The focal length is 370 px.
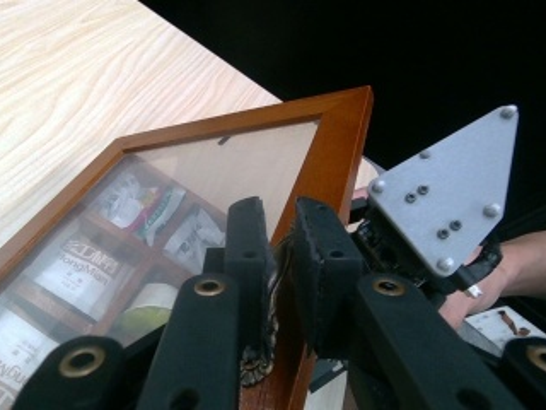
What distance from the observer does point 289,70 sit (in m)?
1.039

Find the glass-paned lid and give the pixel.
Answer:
(325, 139)

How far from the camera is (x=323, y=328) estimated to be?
0.082 metres

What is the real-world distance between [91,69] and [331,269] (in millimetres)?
407

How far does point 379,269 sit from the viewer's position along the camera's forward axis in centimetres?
22.6

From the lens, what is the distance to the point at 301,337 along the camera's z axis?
94mm

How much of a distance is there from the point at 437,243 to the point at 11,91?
1.213 feet

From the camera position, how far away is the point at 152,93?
1.370 ft

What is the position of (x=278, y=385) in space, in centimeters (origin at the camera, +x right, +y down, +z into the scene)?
(0.1, 4.3, 8.8)

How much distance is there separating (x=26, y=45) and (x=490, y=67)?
102.2cm

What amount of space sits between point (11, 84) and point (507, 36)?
103.1 cm

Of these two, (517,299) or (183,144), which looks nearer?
(183,144)

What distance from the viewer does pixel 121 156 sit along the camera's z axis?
278mm

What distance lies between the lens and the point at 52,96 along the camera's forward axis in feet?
1.118

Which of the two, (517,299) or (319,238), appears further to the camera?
(517,299)

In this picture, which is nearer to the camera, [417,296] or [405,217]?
[417,296]

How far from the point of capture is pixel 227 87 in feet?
1.642

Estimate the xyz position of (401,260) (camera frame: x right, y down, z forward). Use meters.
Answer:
(0.073, 0.032, 0.218)
